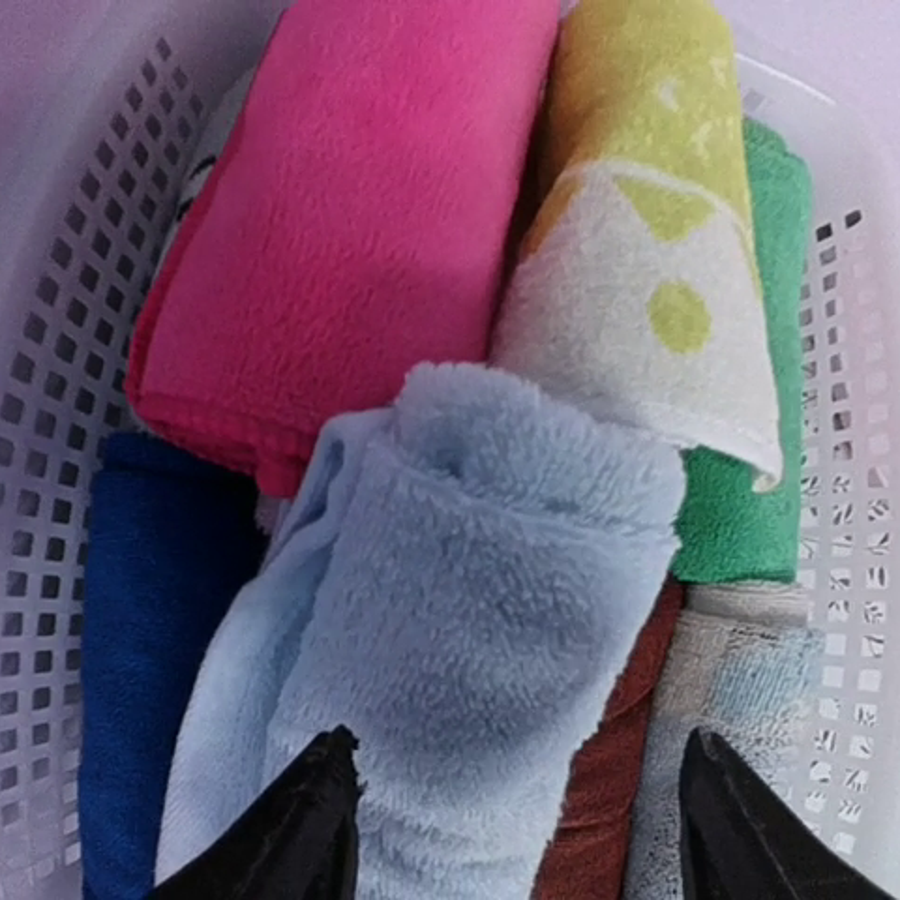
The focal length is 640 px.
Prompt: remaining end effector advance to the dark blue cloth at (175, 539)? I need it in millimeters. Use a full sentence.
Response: The forward distance from the fingertips along the gripper's axis to the dark blue cloth at (175, 539) is 57mm.

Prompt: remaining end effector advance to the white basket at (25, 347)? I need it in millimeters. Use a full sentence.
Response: The forward distance from the fingertips along the gripper's axis to the white basket at (25, 347) is 56mm.

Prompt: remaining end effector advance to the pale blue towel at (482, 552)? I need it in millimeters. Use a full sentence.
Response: The forward distance from the fingertips along the gripper's axis to the pale blue towel at (482, 552) is 24mm.

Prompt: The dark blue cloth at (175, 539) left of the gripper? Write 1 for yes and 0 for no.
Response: 1

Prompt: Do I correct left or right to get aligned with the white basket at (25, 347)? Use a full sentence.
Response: To reach the white basket at (25, 347), the hand has to go left.

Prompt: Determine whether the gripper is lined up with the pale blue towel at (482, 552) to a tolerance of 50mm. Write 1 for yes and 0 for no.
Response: 1

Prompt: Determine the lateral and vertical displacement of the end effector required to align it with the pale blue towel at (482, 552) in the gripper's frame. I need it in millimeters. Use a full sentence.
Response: To center the pale blue towel at (482, 552) on the tool axis, the gripper moves 6mm to the left and 26mm up.

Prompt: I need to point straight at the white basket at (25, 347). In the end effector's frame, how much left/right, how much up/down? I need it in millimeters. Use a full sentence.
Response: Aligning the claw with the white basket at (25, 347) in the gripper's own frame takes 118mm to the left and 55mm up.

